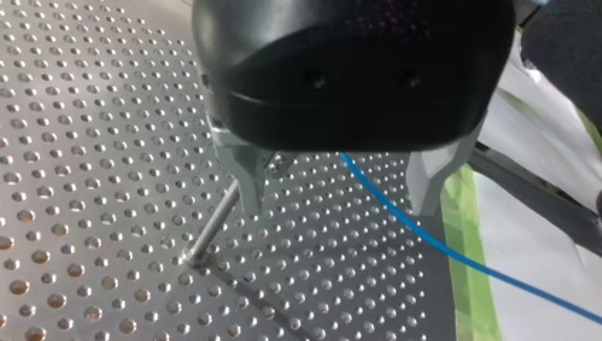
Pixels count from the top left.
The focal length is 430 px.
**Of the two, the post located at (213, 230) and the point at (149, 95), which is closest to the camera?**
The post located at (213, 230)

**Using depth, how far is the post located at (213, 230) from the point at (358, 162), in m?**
0.211 m

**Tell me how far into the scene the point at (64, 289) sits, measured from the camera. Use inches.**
9.5 in

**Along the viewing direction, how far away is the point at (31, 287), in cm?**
23.5 cm

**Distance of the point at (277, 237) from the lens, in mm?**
333 mm

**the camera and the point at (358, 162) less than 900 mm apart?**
Yes

